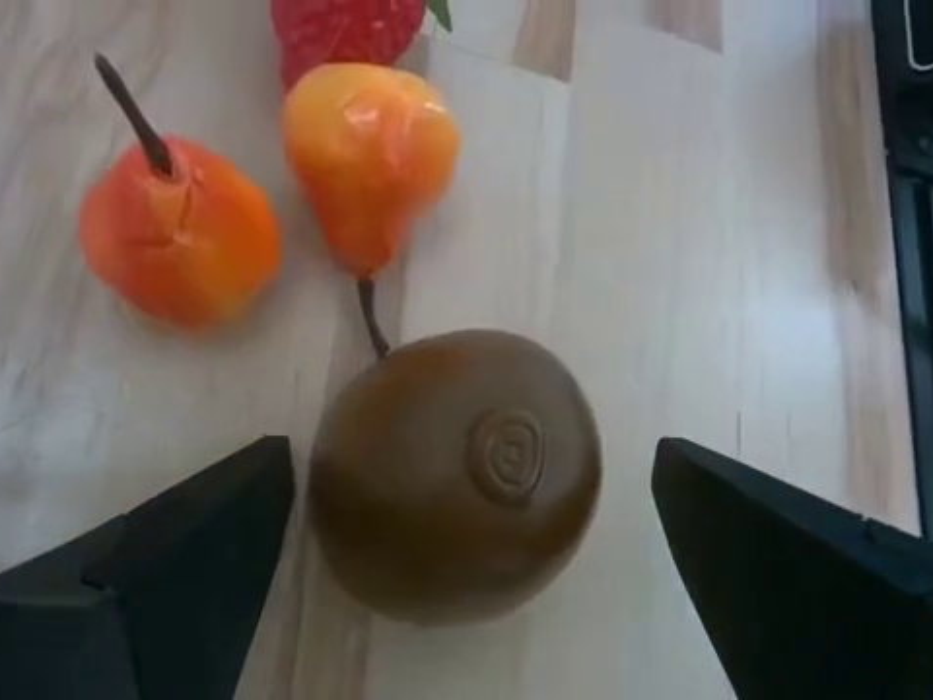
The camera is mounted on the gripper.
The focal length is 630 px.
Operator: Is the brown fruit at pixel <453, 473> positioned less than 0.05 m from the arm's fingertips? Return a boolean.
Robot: True
